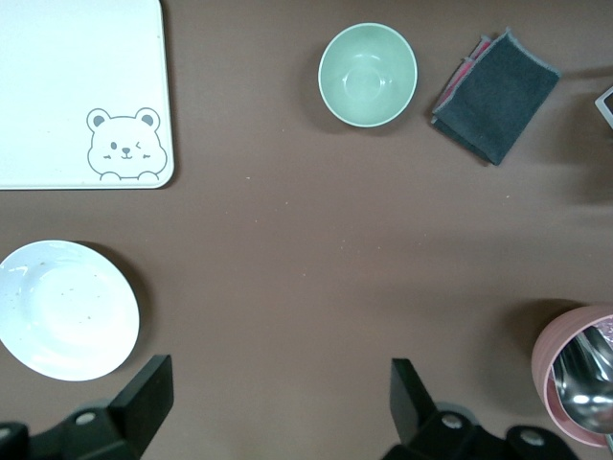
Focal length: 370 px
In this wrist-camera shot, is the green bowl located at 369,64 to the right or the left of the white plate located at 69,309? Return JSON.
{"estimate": "right"}

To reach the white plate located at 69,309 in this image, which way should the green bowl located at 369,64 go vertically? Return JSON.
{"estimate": "down"}

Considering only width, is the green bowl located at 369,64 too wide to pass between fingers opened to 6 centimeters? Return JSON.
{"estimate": true}

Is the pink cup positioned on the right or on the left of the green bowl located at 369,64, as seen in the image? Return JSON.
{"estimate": "right"}

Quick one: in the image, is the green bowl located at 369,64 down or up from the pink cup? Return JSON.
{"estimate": "up"}

